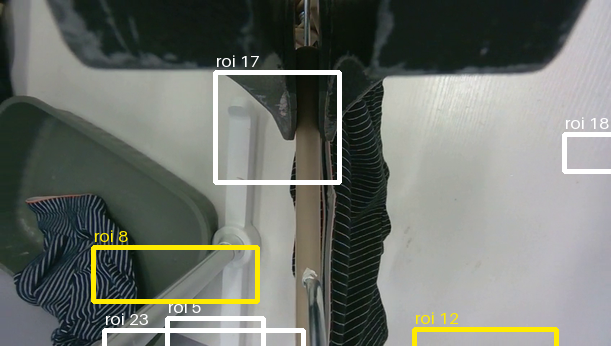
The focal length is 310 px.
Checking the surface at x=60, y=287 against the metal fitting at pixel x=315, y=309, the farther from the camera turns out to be the surface at x=60, y=287.
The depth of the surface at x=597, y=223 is 32.5 centimeters.
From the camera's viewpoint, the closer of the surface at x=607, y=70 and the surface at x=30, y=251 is the surface at x=607, y=70.
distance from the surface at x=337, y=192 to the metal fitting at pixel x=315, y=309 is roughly 5.8 centimeters
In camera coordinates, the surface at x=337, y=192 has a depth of 15.6 centimeters.
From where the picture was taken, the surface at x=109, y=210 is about 45.9 centimeters away.
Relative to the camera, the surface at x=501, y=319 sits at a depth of 35.9 centimeters.
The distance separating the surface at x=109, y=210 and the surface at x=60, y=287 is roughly 12.0 centimeters.
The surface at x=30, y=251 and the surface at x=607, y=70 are 77.2 centimeters apart.
